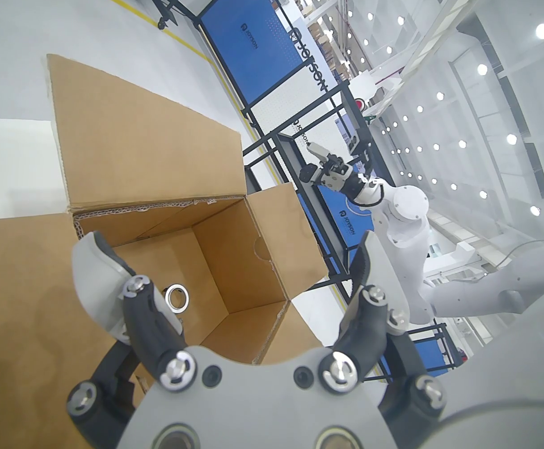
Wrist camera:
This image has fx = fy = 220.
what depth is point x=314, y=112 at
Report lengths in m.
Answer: ~2.92 metres.
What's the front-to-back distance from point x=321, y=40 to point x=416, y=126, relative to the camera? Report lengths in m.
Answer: ~0.94 metres.
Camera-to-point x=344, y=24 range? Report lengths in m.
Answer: ~4.44 metres.
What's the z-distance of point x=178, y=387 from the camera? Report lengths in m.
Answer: ~0.05 metres.
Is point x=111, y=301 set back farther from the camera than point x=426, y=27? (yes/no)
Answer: No.
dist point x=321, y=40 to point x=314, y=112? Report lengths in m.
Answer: ~2.55 metres.
